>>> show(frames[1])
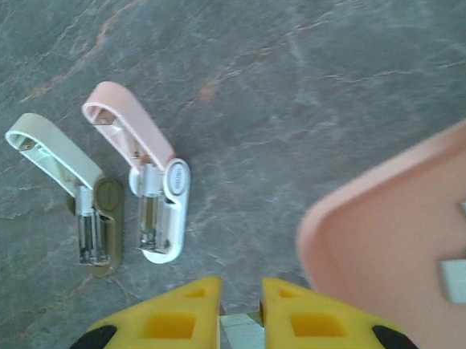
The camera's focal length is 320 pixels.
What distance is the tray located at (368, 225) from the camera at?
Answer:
About 159 mm.
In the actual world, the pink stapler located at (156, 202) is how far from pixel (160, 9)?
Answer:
About 146 mm.
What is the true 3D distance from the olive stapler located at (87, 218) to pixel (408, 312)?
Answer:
About 195 mm.
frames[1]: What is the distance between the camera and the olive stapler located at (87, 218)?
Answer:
About 211 mm.
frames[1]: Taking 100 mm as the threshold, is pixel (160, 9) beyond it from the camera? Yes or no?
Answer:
Yes.
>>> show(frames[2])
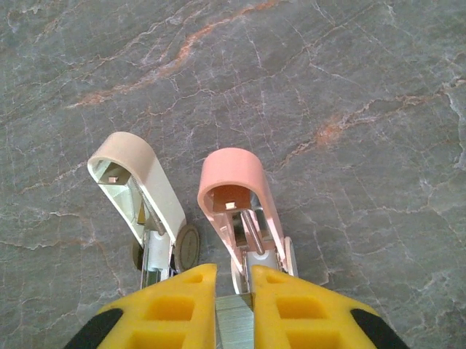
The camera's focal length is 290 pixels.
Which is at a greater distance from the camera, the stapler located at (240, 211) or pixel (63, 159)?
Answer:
Pixel (63, 159).
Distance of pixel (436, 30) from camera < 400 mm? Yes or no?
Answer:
Yes.
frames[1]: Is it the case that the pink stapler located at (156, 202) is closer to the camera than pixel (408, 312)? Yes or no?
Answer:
No.
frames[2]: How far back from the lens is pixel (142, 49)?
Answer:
About 204 mm.
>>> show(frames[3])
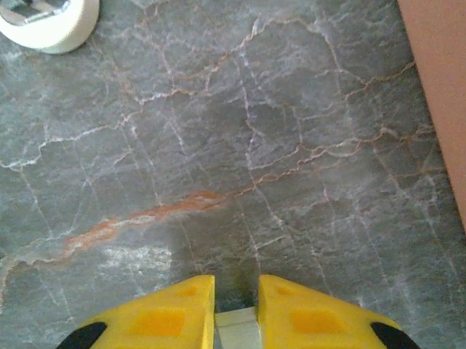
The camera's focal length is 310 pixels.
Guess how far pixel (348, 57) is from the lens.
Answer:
About 80 mm.
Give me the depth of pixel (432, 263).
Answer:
About 88 mm.
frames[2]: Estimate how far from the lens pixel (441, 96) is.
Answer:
About 144 mm.
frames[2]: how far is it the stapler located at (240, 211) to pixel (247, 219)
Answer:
About 7 mm.
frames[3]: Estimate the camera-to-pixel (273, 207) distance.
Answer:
About 90 mm.
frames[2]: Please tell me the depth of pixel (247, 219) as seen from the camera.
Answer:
About 103 mm.
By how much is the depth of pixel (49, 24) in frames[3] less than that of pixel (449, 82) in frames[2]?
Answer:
69 mm.
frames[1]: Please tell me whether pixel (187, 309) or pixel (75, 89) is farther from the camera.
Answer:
Pixel (75, 89).
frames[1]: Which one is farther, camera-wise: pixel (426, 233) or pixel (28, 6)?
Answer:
Pixel (28, 6).
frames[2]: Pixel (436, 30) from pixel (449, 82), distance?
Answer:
About 32 mm.
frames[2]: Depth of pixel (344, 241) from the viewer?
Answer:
About 140 mm.
